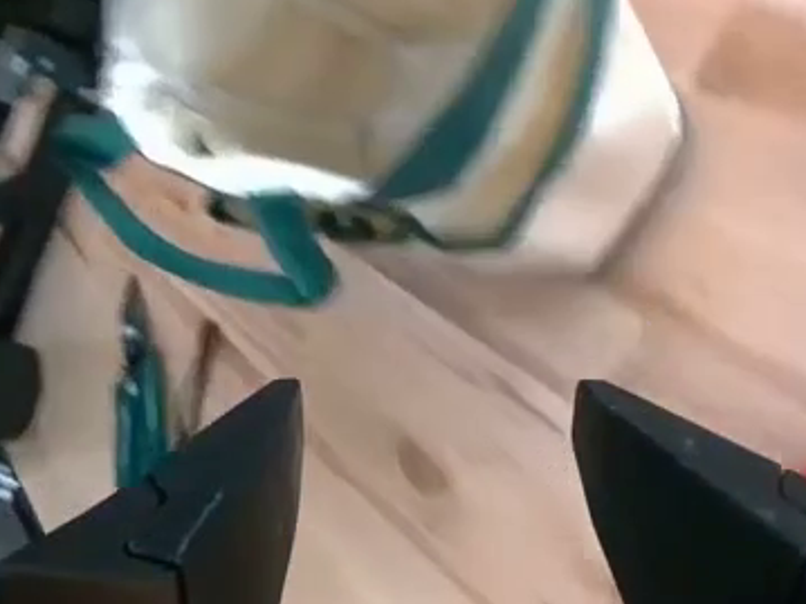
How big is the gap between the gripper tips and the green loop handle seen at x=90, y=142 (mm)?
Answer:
Looks like 214 mm.
